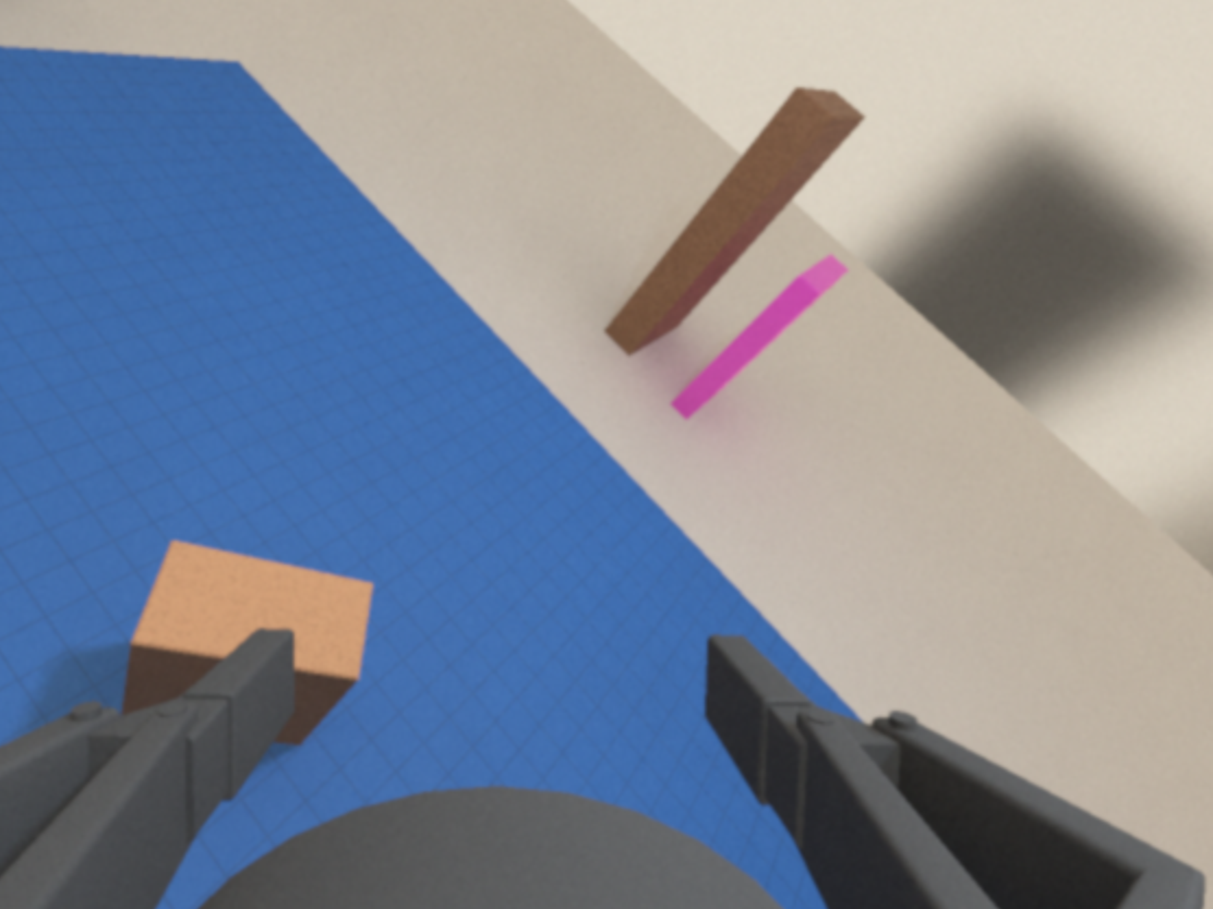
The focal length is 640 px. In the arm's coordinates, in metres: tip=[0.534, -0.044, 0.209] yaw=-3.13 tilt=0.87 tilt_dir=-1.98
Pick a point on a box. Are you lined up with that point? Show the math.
Box: at (230, 607)
Going straight down, the gripper lands at: (324, 807)
Gap right in the image ≈ -0.064 m
Gap up in the image ≈ 0.040 m
Image right, in the arm's axes = (cos(yaw), sin(yaw)) = (cos(-3.13), sin(-3.13)) = (-1.000, -0.012)
Image up, in the arm's axes = (-sin(yaw), cos(yaw)) = (0.012, -1.000)
Move = gap right * image right + gap up * image up = -0.064 * (-1.000, -0.012) + 0.040 * (0.012, -1.000) = (0.064, -0.039) m
New position = tip + move = (0.534, -0.044) + (0.064, -0.039) = (0.598, -0.083) m
Length of the move = sqrt(0.064^2 + (-0.039)^2) = 0.075 m
Lined up (within 0.02 m)? 0.075 >= 0.02, so no
